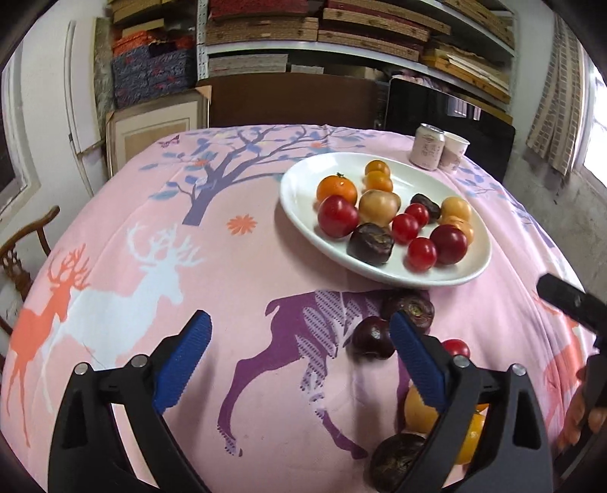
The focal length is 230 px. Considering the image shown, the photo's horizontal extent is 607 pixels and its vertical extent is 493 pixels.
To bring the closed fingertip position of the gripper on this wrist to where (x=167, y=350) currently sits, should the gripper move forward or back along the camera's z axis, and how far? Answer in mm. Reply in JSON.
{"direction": "back", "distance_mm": 55}

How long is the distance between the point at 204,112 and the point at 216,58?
1.018ft

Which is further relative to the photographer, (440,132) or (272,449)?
(440,132)

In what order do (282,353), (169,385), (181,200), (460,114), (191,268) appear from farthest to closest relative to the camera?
1. (460,114)
2. (181,200)
3. (191,268)
4. (282,353)
5. (169,385)

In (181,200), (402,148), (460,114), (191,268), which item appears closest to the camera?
(191,268)

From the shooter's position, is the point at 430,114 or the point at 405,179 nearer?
the point at 405,179

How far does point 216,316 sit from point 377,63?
1405 millimetres

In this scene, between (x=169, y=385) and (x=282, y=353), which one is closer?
(x=169, y=385)

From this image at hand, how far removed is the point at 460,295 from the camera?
19.0 cm

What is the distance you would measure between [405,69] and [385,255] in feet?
4.30

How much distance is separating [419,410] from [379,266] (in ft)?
0.42

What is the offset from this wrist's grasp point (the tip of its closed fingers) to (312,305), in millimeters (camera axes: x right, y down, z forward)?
(10, 9, 51)

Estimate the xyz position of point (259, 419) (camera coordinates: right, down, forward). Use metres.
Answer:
(-0.025, 0.105, 0.115)

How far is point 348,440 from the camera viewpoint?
0.11 meters

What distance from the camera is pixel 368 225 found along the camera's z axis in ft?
0.68

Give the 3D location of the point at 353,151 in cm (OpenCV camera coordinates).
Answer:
(10.8, -19.9, 43.2)

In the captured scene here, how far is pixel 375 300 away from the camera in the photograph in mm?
186

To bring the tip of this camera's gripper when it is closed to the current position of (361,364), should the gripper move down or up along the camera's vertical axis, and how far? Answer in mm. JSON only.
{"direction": "down", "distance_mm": 46}

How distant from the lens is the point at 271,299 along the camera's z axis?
18.3 centimetres

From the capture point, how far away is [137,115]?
84.4cm

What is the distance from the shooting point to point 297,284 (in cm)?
19.5

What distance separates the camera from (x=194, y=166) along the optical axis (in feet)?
1.17

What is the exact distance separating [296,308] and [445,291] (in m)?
0.14

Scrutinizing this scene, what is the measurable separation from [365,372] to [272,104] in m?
1.15

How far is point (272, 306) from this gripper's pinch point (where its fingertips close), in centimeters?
5.3

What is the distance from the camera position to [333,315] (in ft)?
0.57

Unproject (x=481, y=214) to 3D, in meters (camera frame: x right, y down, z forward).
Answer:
(0.311, -0.062, 0.306)
